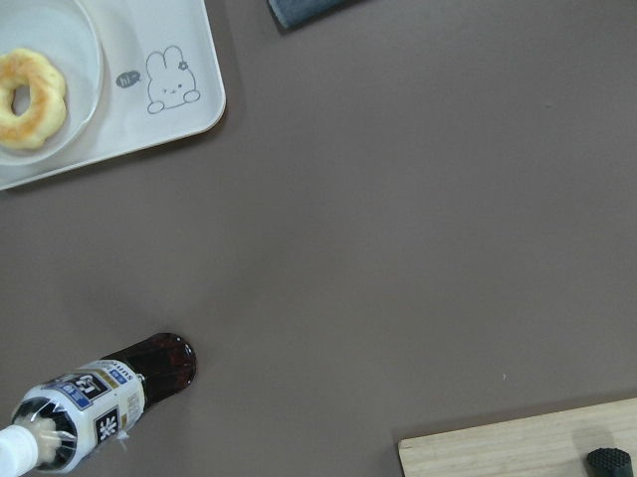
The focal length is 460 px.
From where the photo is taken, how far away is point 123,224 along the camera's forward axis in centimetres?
48.9

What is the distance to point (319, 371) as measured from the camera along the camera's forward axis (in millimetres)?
452

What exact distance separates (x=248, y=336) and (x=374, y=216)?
175mm

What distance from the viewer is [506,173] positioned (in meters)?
0.42

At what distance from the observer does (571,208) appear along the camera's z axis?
41.0cm

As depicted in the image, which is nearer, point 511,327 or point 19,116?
point 511,327

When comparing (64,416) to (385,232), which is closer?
(64,416)

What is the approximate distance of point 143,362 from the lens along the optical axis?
0.40m

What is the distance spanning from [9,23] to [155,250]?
303 millimetres

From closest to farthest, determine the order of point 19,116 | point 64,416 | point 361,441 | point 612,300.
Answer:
point 64,416 < point 612,300 < point 361,441 < point 19,116

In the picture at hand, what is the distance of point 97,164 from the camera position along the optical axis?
49.4 cm

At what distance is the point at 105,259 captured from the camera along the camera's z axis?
19.41 inches

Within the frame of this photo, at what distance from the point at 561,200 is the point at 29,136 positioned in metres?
0.52

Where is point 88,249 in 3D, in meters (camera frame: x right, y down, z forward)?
(-0.250, 0.014, 0.496)

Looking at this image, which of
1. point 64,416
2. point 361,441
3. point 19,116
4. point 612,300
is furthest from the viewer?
point 19,116

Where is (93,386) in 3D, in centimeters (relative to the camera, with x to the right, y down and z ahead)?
(-16.6, 11.0, 33.7)

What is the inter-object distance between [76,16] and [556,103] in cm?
48.9

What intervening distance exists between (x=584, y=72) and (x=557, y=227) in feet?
0.46

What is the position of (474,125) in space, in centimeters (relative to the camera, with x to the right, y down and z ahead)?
(14.2, -10.3, 42.4)

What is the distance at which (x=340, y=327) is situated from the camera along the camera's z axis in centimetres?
44.8

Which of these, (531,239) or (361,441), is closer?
(531,239)

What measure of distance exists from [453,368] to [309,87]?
30.2 centimetres

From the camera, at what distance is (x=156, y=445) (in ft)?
1.59
